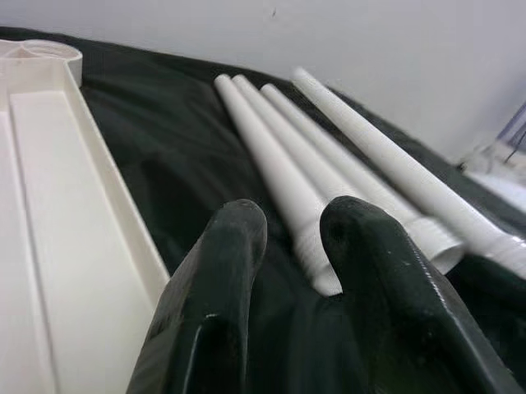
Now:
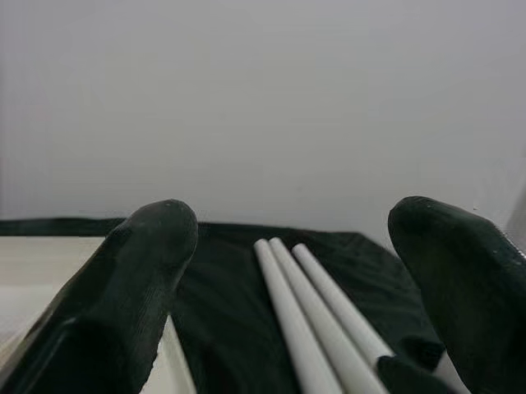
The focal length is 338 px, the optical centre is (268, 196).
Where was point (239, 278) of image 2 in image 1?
[192, 104]
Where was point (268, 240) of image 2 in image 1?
[231, 77]
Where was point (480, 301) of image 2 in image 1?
on the gripper
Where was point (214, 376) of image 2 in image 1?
[159, 184]
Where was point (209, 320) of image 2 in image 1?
[154, 135]
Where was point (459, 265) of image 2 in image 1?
on the gripper
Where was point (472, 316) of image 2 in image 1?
on the gripper
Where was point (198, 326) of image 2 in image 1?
[139, 139]
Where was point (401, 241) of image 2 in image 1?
on the gripper
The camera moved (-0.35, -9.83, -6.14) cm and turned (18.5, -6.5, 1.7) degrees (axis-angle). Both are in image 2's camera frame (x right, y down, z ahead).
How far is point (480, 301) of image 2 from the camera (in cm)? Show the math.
In image 1: it moves with the camera, so can't triangulate
Depth ≈ 6.6 cm
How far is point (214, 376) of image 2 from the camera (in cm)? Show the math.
In image 1: (159, 184)
Lens distortion: small
Corrected for the turn = (159, 184) rotated by (-18.5, 6.5, -1.7) degrees = (198, 297)
Disparity in y = 297 - 376 = -79 px
Pixels from centre = 297 - 196 = 101 px
Depth = (focal length × move down - pixels from centre × move ahead) / disparity = (338 × (-9.83) - 101 × (-6.14)) / (-79) = (-3322.54 - (-620.14)) / (-79) = -2702.4 / (-79) = 34.2 cm
